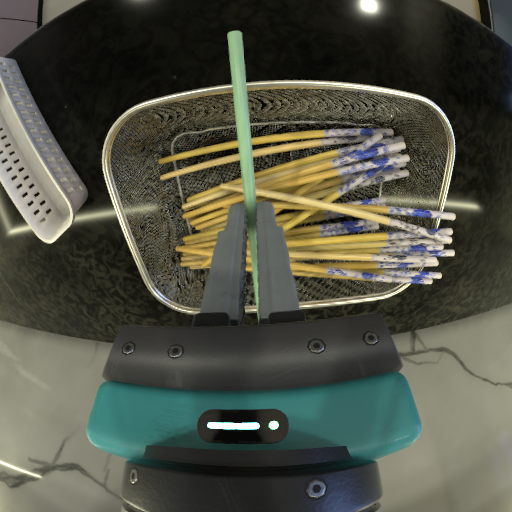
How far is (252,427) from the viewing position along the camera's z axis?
4.0cm

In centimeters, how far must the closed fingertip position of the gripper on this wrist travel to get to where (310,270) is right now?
12.1

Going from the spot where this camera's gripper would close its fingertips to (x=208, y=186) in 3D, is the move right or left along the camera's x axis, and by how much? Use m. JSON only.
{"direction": "left", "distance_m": 0.054}

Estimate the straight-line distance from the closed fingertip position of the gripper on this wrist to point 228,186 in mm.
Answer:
85

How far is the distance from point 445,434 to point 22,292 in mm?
980

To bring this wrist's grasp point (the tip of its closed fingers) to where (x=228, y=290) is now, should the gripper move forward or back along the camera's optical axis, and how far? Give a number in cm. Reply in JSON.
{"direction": "back", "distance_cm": 7.5}

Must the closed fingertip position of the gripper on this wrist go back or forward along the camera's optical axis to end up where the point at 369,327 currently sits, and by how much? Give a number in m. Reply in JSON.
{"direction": "back", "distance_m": 0.107}

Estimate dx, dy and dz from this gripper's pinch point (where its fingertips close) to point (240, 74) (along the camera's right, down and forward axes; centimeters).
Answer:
(-0.6, -6.9, -6.1)

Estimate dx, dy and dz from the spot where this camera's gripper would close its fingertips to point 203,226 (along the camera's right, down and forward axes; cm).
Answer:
(-5.9, -0.5, 11.0)

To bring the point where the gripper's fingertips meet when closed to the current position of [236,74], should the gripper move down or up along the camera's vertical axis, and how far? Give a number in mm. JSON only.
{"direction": "up", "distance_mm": 69}

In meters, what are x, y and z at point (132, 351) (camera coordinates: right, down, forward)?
(-0.035, 0.027, 0.058)

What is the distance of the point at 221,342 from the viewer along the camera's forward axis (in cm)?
6.0

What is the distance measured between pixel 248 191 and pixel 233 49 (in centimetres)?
8.8

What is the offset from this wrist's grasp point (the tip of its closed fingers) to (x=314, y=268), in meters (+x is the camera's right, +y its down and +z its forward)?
(0.067, 0.044, 0.092)

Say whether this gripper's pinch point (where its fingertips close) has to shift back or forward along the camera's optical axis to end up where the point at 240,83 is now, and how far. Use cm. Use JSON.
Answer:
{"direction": "back", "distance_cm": 5.8}

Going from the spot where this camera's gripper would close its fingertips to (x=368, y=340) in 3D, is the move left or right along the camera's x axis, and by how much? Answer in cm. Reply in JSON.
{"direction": "right", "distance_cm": 3.2}

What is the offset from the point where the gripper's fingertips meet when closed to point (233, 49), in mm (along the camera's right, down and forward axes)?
(-9, -82, -71)

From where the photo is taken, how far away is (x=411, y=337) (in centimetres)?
45.5

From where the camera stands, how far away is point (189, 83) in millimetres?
200
